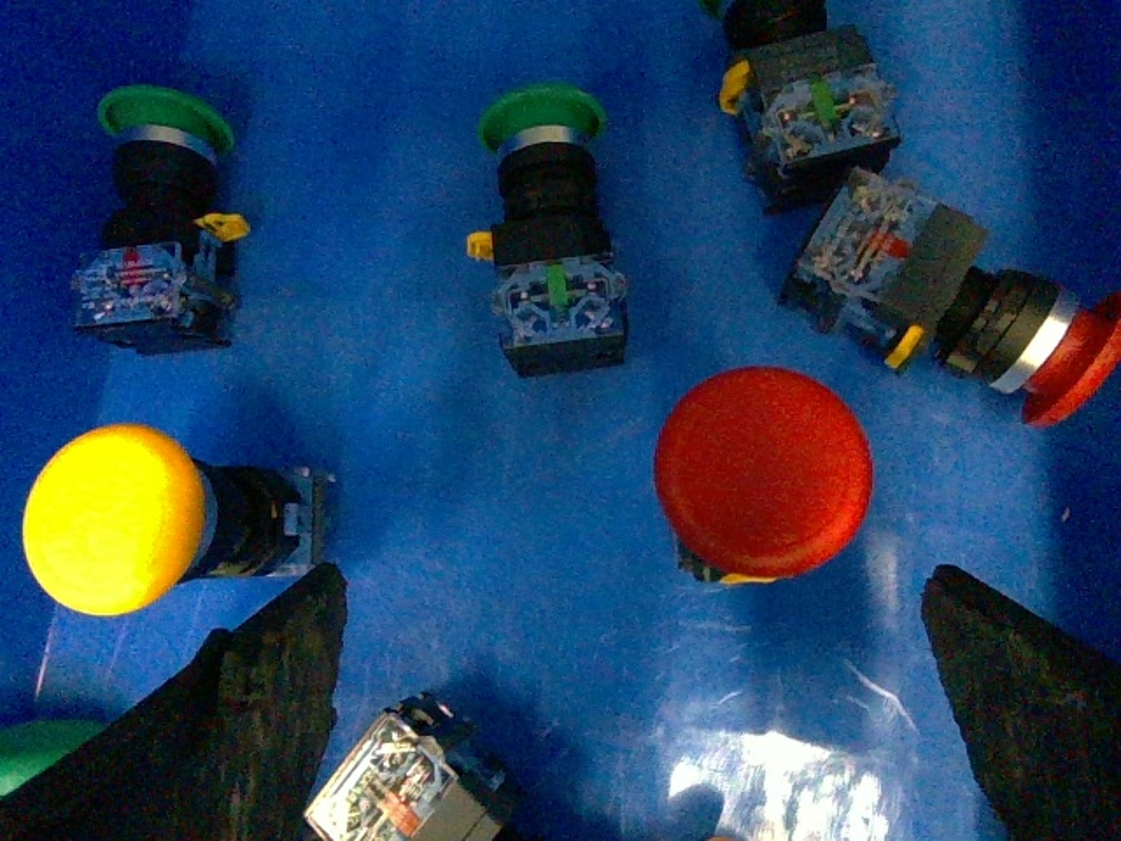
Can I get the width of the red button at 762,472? 0.036 meters
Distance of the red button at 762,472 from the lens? 0.116 meters
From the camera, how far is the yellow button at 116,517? 0.130 meters
